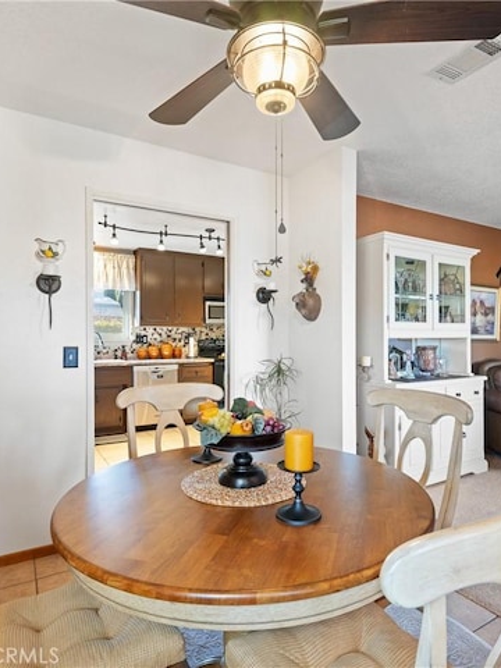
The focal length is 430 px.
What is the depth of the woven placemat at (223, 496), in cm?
138.6
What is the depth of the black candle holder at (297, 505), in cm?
116.8
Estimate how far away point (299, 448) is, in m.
1.15
